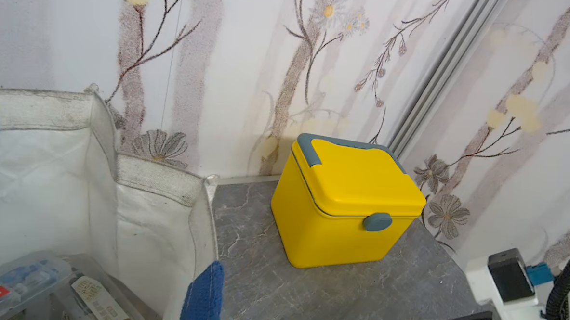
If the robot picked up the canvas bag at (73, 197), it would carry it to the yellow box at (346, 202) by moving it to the right in the frame.
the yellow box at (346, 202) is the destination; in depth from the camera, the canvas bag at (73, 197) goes farther
